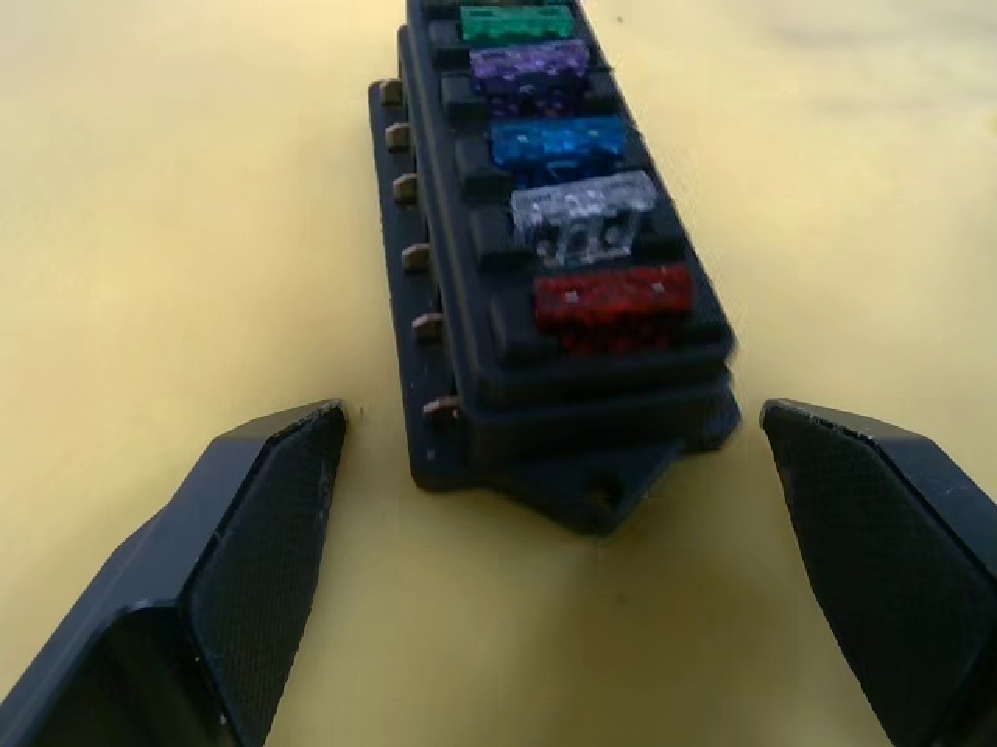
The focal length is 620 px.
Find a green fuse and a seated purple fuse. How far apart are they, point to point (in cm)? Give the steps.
Green fuse: pixel (489, 27), depth ~ 11.2 cm
Seated purple fuse: pixel (531, 78), depth ~ 10.6 cm
Gap across the image ~ 1.4 cm
Depth gap = 11.2 - 10.6 = 0.6 cm
Distance = sqrt(gap across the image**2 + depth gap**2) = sqrt(1.4**2 + 0.6**2) = 1.5 cm
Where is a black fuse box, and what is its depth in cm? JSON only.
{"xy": [563, 408], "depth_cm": 8.5}
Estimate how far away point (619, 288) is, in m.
0.083
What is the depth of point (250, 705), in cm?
6.6
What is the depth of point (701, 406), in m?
0.089
